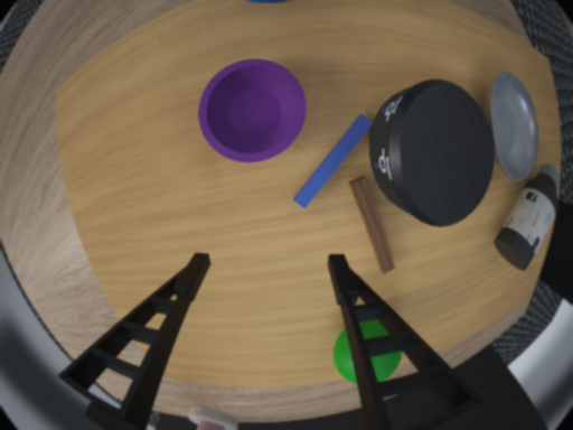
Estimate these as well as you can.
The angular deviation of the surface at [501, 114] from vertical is 90°.
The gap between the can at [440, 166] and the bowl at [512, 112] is 14mm.
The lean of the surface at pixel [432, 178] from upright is 90°.
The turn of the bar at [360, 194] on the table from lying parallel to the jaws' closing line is 64°.
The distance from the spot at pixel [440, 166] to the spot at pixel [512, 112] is 143mm.
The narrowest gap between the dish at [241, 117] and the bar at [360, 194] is 42mm.
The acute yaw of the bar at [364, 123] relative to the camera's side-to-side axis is 53°.
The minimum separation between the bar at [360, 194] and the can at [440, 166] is 6mm.
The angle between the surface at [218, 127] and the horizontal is 59°.
